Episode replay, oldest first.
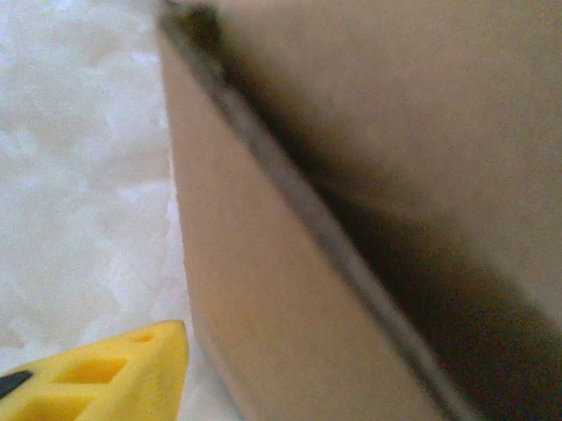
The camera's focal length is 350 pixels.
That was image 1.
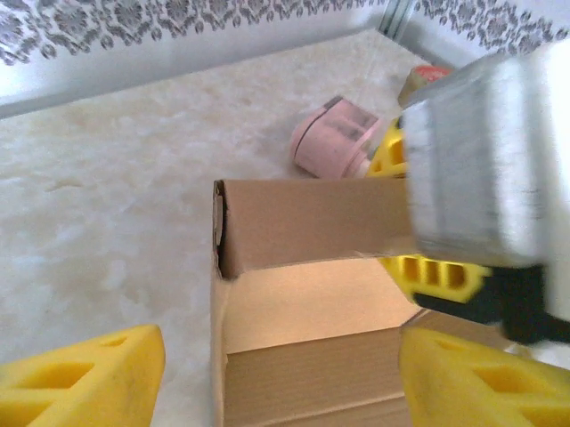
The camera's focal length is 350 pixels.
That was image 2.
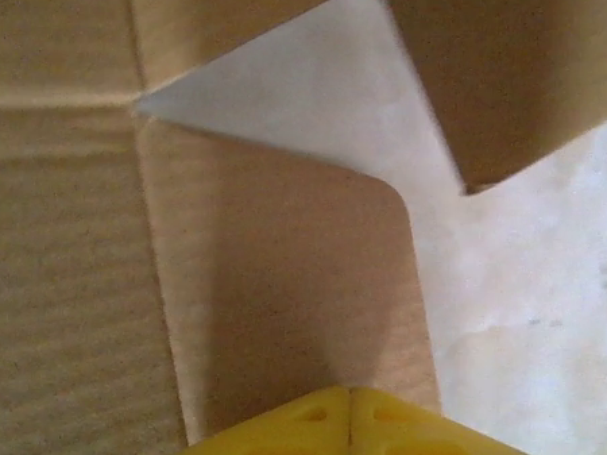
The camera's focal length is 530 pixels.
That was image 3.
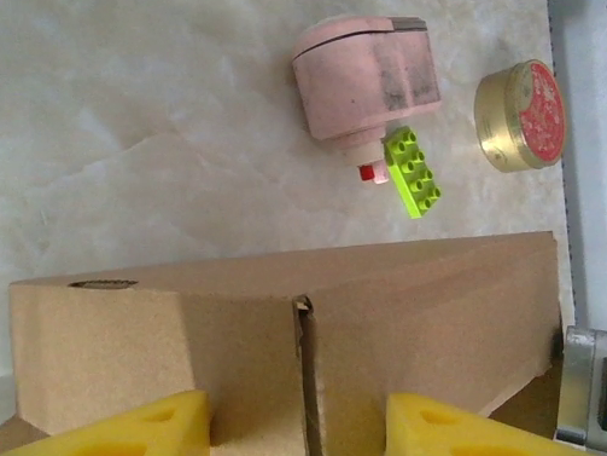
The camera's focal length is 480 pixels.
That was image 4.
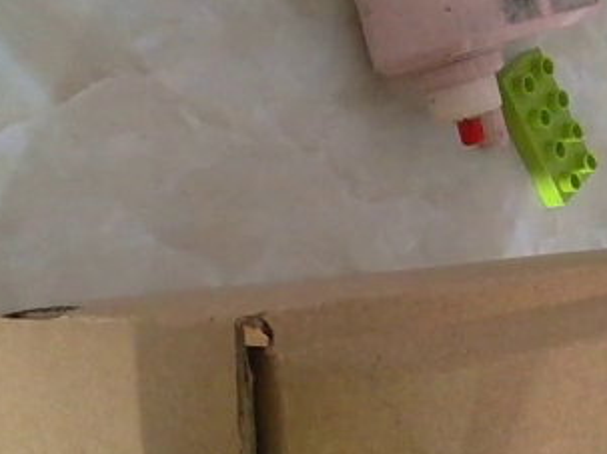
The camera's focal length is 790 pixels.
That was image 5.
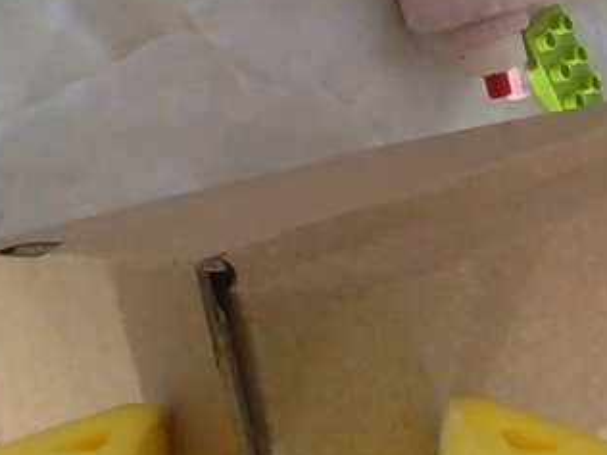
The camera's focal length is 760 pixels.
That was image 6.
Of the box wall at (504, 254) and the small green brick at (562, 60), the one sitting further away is the small green brick.
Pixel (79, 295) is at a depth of 11.2cm.
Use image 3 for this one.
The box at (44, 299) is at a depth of 8.3cm.
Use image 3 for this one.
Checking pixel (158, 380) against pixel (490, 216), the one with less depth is pixel (158, 380).
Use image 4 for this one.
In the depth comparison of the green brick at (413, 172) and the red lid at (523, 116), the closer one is the green brick.
